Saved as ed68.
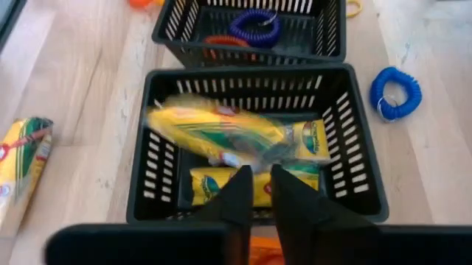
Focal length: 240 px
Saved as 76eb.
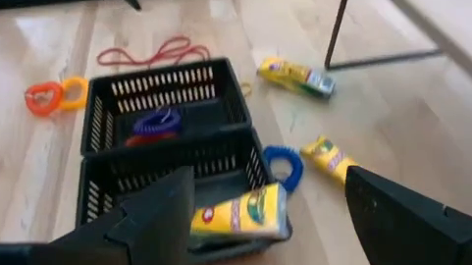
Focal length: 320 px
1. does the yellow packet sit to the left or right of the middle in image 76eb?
right
